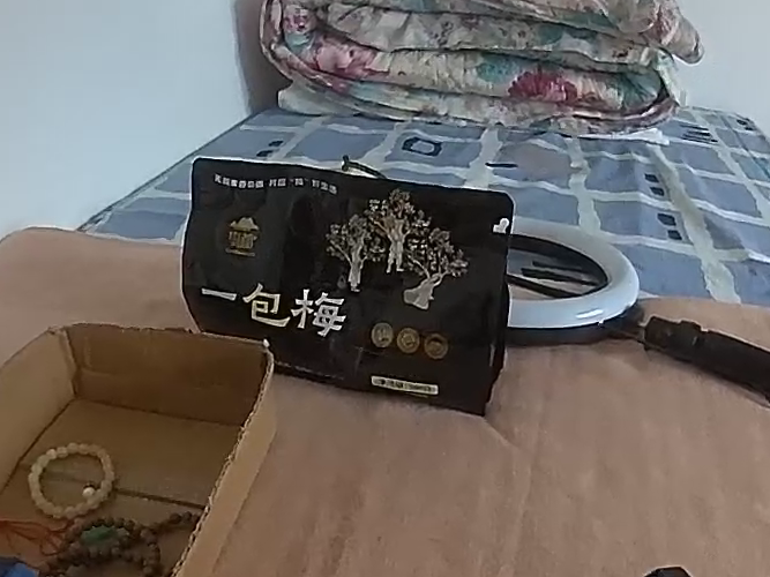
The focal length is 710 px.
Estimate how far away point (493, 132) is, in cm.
112.9
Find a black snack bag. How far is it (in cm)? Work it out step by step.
Position in the image: (371, 285)
Edge pixels: (331, 381), (360, 176)
Size in pixels = √((360 - 331)² + (381 - 176)²) = 207 px
Real size ≈ 14.5 cm
Distance = focal length × real size / size in pixels = 710 × 14.5 / 207 = 49.7 cm
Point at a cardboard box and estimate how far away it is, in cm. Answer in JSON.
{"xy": [179, 410], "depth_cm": 47.6}
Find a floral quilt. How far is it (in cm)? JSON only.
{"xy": [454, 30], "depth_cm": 109.0}
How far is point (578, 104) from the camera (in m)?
1.094
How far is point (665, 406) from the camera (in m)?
0.480
